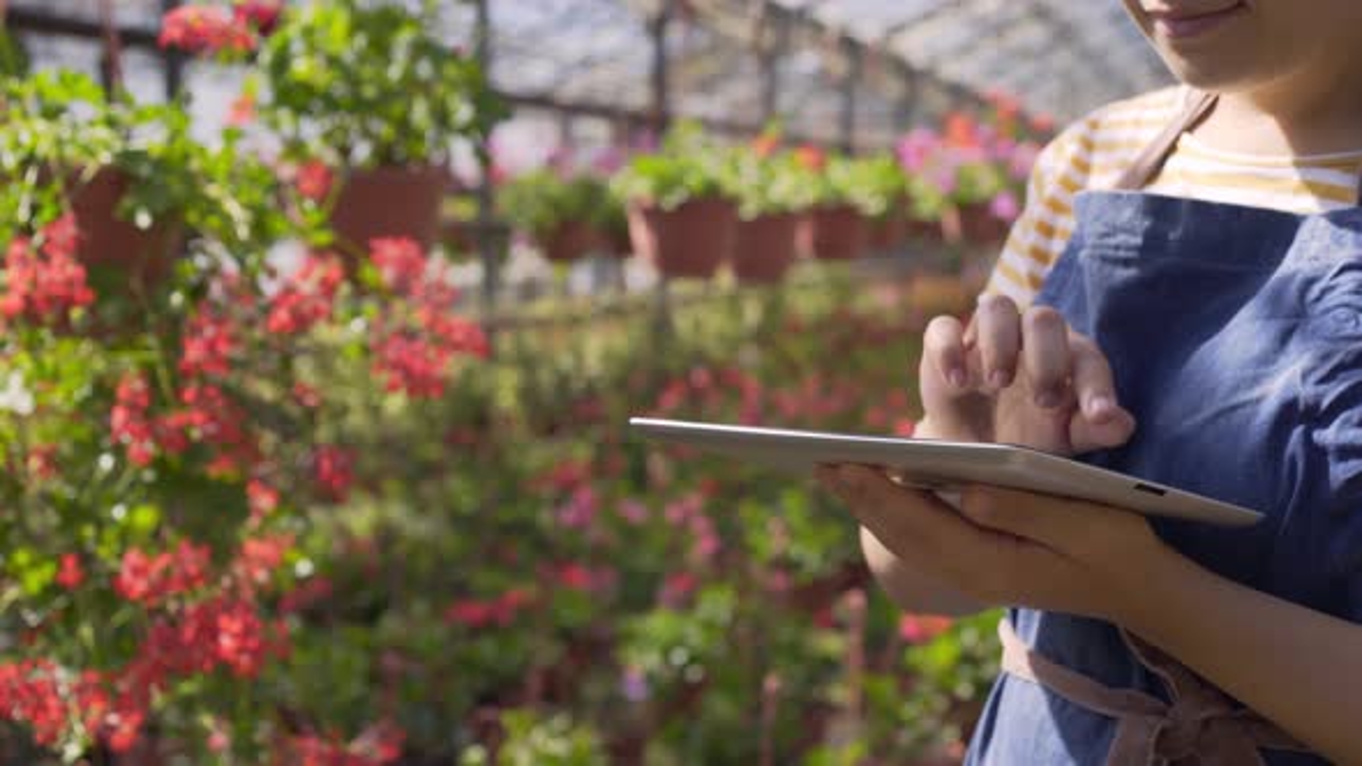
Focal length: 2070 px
[request] For this photo, is the terracotta pot at (388, 206) or the potted plant at (679, 206) closer to the camera? Tell me briefly.
[reply] The terracotta pot, it seems.
[request] Which of pixel (79, 506) or pixel (1206, 121) is the shorter distance from the camera? Tell me briefly.
[reply] Pixel (1206, 121), it seems.
[request] Compute the depth of pixel (1222, 291) in camera coordinates. Tell me briefly.
[reply] 1.51 meters.
[request] Not the pixel distance, the real one: how far is the potted plant at (679, 206) from the terracotta pot at (388, 206)? Tell me briefly.
[reply] Just about 1.93 meters.
